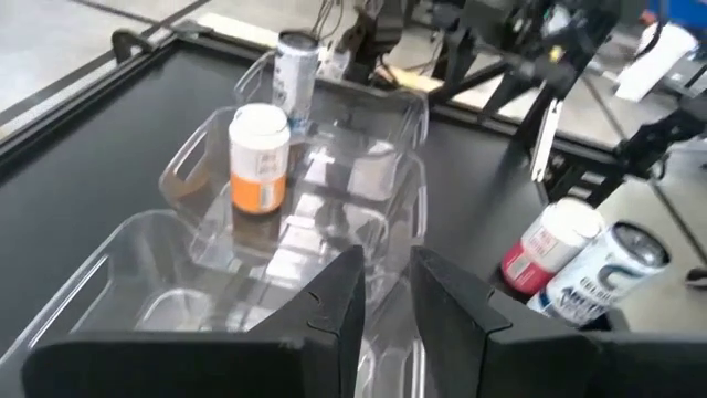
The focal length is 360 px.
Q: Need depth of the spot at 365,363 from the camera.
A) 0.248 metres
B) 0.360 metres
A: B)
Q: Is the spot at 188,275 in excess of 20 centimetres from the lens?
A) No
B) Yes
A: B)
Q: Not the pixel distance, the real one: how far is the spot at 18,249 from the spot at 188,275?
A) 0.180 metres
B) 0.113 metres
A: A)
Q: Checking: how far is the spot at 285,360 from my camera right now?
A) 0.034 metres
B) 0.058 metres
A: A)
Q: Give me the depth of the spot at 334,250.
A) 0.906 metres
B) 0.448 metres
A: B)
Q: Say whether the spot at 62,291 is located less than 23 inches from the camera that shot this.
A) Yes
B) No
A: A)
